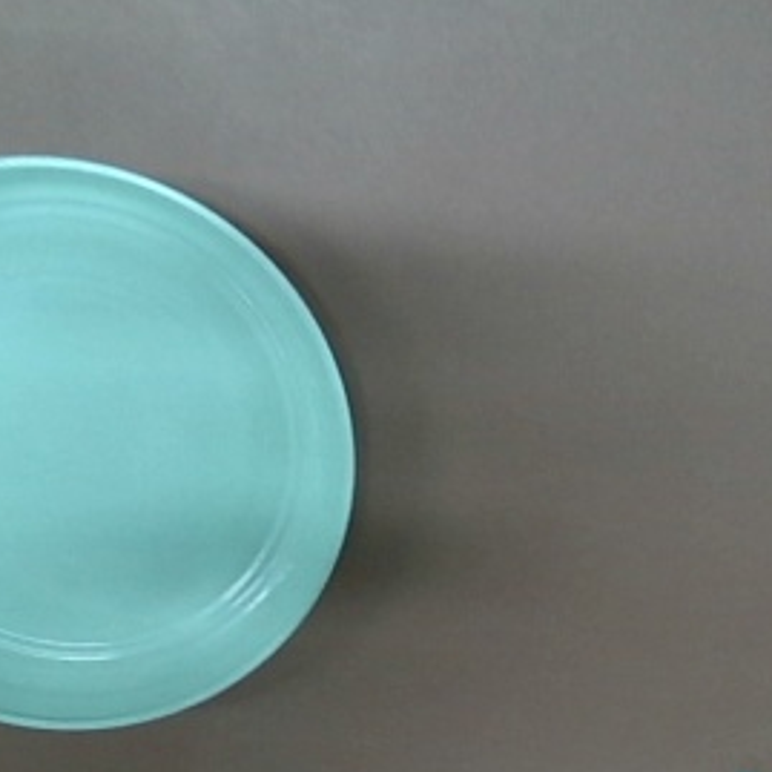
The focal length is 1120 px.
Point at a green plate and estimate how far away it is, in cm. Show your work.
Position in the image: (50, 431)
Endpoints: (50, 159), (50, 727)
Apparent size = 727 - 159 = 568 px
Actual size: about 19.7 cm
Distance from the camera = focal length * actual size / apparent size = 1120 * 19.7 / 568 = 38.8 cm
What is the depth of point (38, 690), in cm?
40.5
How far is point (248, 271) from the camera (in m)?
0.36
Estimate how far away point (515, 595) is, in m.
0.42
